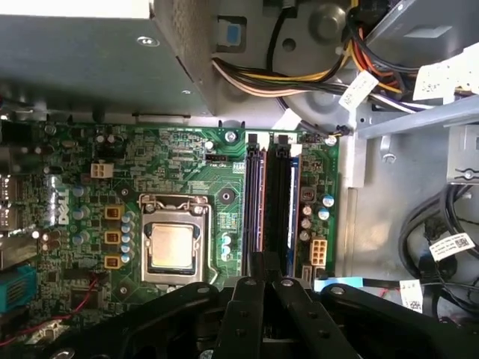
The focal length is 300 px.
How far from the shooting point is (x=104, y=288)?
8.77 inches

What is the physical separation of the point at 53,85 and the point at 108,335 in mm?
123

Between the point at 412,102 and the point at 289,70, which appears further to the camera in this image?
the point at 289,70

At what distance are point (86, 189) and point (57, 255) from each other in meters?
0.057

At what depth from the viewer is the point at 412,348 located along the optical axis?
84 millimetres

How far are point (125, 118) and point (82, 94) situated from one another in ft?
0.188

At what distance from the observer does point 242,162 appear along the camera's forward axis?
215mm

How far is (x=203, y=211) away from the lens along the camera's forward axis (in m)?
0.214

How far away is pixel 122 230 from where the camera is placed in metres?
0.211

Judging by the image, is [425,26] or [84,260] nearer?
[425,26]

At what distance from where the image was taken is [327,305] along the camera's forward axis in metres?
0.108

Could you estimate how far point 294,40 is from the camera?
21.9cm

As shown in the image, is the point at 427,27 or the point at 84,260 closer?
the point at 427,27

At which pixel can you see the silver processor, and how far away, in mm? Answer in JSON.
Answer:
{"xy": [174, 246], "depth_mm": 214}

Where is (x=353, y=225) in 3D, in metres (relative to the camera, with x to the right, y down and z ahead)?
(0.090, 0.034, 0.233)

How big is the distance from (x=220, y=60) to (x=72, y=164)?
13.2 cm

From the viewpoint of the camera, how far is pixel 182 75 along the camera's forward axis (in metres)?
0.118

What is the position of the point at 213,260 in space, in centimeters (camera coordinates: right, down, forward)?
(-2.0, 5.8, 22.0)
